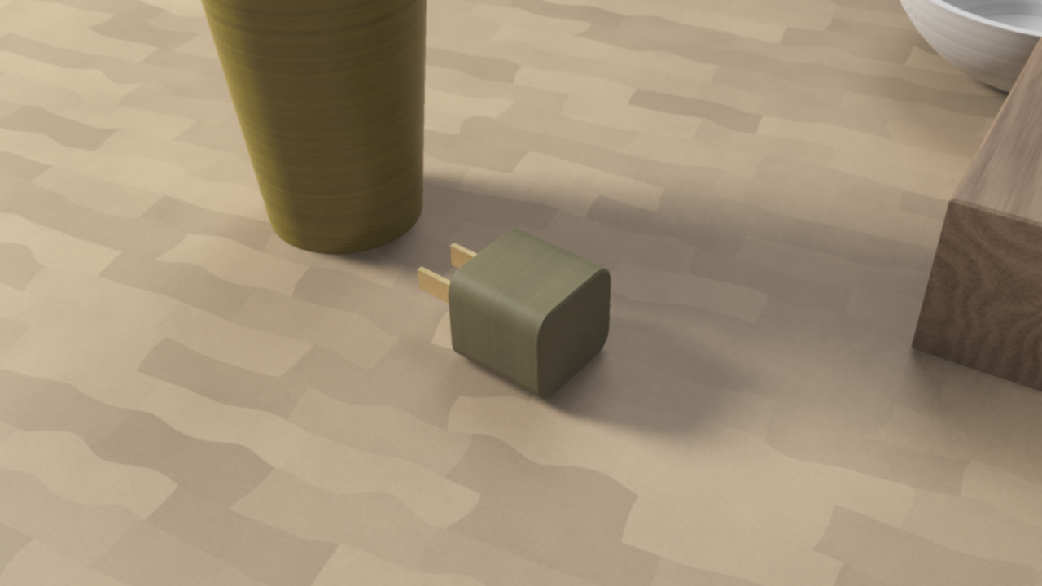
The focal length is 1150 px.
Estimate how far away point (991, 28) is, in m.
0.35
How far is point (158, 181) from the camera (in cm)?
35.9
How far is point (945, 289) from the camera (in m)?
0.28
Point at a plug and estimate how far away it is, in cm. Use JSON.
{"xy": [525, 309], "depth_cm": 26.5}
